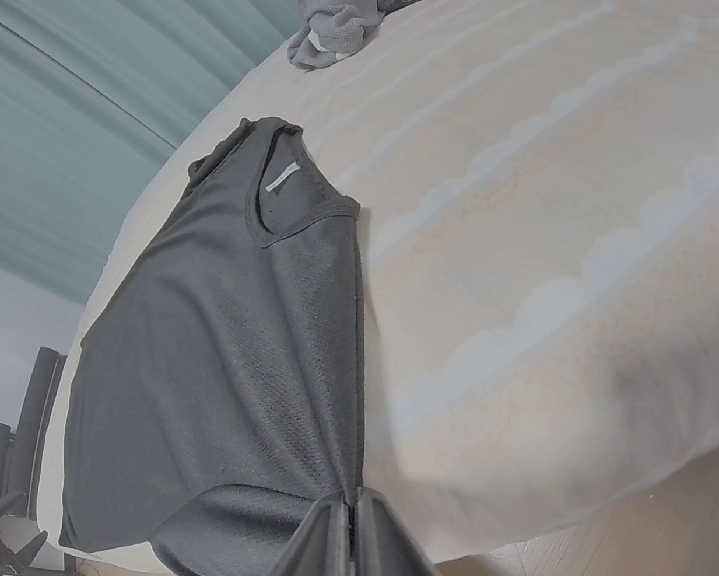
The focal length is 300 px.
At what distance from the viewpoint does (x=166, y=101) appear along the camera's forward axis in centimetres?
122.9

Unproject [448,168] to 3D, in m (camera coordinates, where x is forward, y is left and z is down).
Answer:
(0.149, -0.045, -0.061)

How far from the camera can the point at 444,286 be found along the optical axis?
0.116 metres

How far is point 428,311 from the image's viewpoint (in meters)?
0.115

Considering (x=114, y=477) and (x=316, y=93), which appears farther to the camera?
(x=316, y=93)

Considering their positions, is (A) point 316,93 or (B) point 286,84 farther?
(B) point 286,84

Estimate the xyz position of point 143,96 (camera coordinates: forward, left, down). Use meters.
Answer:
(1.164, 1.026, -0.986)

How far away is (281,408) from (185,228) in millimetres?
283

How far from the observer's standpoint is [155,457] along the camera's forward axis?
0.165m

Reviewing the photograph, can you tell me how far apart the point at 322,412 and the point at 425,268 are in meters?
0.071

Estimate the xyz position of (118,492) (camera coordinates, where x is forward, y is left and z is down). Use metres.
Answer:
(0.175, 0.209, 0.168)

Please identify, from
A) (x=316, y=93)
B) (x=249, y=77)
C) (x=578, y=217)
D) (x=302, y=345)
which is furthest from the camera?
(x=249, y=77)

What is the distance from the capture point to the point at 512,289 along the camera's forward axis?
100 mm

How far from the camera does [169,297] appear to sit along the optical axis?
0.253m

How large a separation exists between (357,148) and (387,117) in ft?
0.112

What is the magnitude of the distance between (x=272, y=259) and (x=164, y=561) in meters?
0.206

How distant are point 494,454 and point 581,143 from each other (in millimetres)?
131

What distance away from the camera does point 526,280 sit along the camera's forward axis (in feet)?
0.324

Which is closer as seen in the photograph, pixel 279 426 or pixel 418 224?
pixel 279 426

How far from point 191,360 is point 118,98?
1735 millimetres

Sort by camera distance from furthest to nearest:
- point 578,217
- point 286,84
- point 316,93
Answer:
point 286,84 → point 316,93 → point 578,217

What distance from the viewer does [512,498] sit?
0.075 meters

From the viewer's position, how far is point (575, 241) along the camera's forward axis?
0.311 feet
